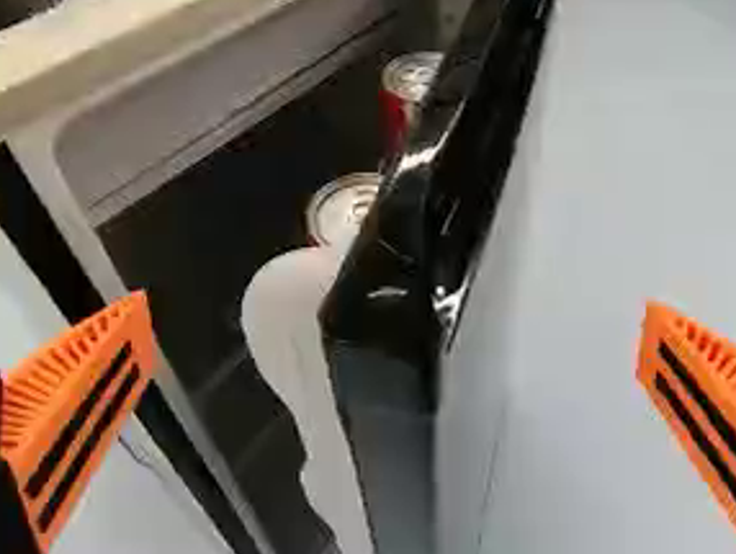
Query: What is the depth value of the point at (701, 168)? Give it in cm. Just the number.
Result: 129.6
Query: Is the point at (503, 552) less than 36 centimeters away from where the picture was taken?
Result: No
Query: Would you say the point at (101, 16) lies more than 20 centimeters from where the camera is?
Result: Yes
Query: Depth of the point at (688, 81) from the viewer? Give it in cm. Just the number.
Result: 150.1
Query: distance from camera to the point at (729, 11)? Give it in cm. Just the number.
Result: 170.5
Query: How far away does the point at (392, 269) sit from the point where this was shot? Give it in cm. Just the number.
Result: 18.1
